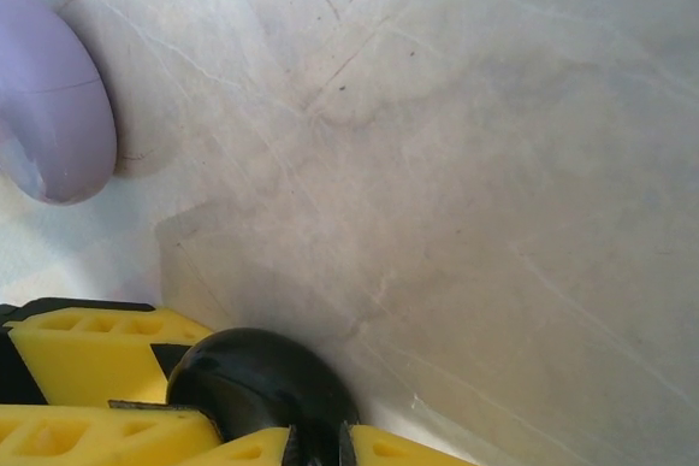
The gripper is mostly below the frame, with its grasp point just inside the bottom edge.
To be level with the lilac case at [35, 100], the gripper must still advance 3.7 cm.
The lateral correction needed for the lilac case at [35, 100] is to the left.
In the gripper's camera frame, the direction toward the lilac case at [35, 100] is up.
